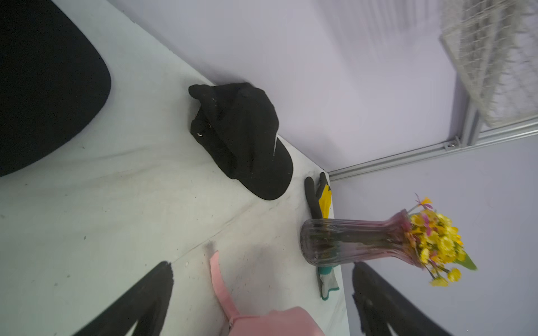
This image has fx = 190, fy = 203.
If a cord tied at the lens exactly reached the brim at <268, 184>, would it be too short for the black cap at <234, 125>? no
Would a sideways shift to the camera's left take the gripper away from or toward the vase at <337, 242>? away from
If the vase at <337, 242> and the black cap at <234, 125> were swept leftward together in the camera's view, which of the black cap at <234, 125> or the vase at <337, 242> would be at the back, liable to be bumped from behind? the vase
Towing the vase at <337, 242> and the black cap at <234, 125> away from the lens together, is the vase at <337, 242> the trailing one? no
